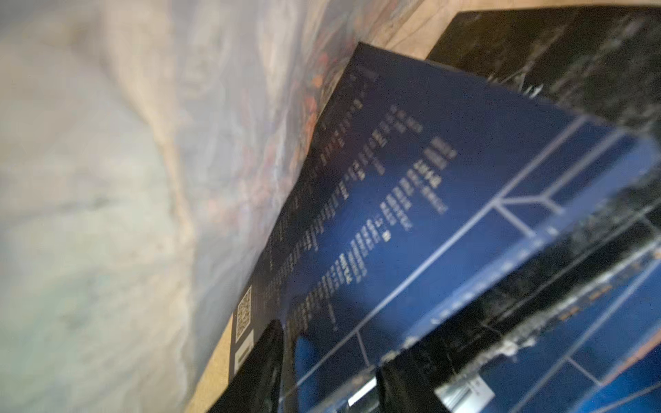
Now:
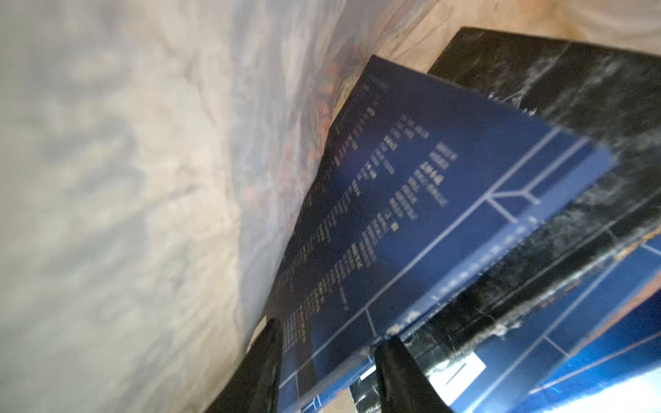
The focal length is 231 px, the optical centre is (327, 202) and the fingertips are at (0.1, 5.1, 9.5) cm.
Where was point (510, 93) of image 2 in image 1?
[511, 72]
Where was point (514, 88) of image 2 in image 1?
[516, 66]
